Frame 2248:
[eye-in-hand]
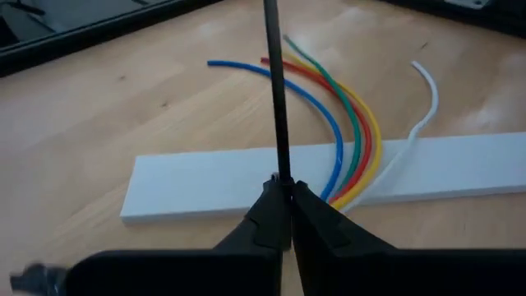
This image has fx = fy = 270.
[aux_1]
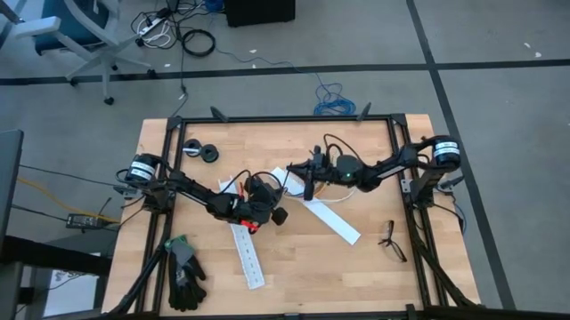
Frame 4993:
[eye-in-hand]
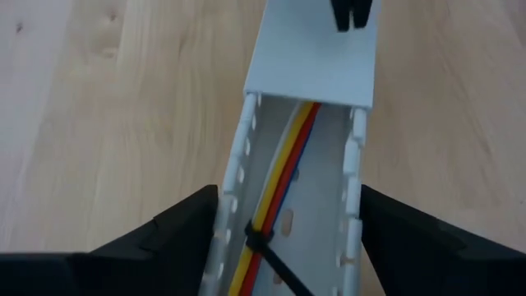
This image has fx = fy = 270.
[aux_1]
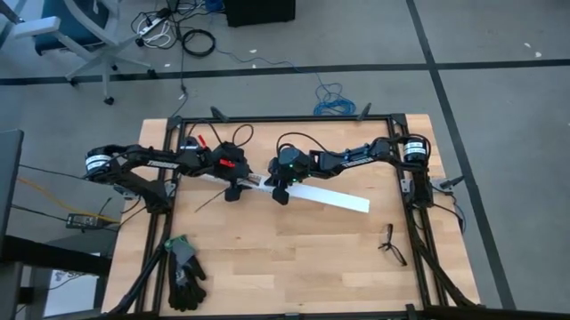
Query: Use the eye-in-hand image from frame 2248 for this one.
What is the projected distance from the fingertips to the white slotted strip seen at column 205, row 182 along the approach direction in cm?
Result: 7.3 cm
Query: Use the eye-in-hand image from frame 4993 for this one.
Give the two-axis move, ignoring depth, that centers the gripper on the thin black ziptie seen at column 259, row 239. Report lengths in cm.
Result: 1.3 cm left, 2.0 cm down
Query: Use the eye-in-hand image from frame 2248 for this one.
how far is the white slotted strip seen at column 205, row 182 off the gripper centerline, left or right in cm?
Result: 5.2 cm left
